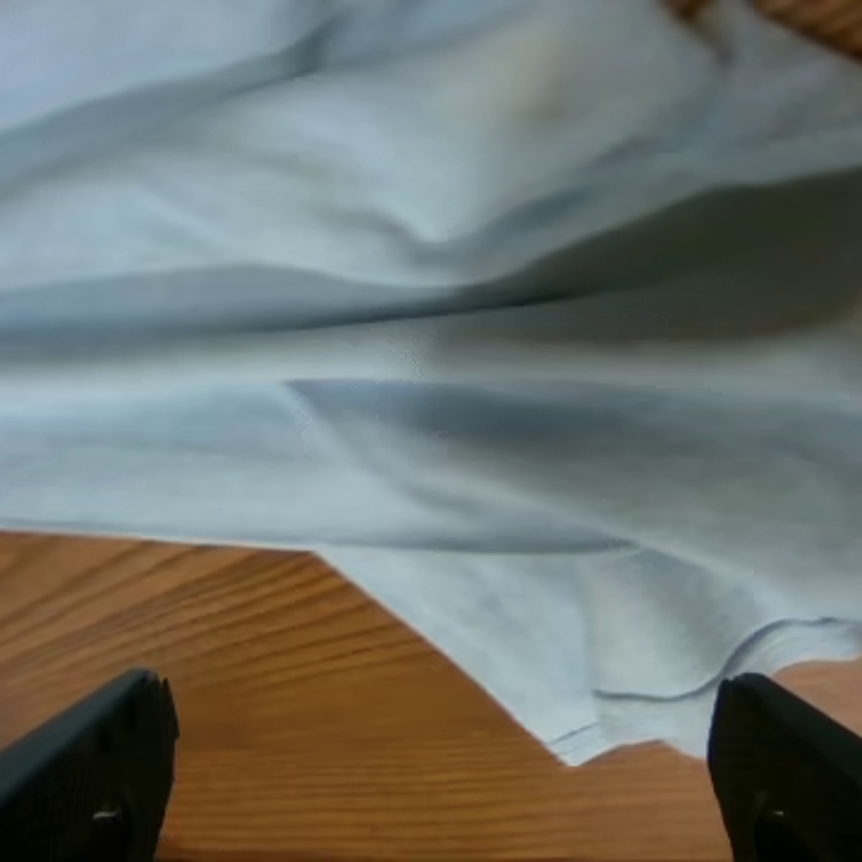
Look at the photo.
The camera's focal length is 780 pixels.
How should I move — left/right, up/down — so the gripper aims at the cloth at (x=551, y=302)? Reply in plain English.
In the wrist camera view, aligning the jaws with the cloth at (x=551, y=302) takes a move of 28mm right and 17mm up.
Given the gripper's current pointing direction, how far ahead of the fingertips is the cloth at (x=551, y=302)? Reply in plain English.
In the gripper's forward direction, the gap from the tips to the cloth at (x=551, y=302) measures 124mm.
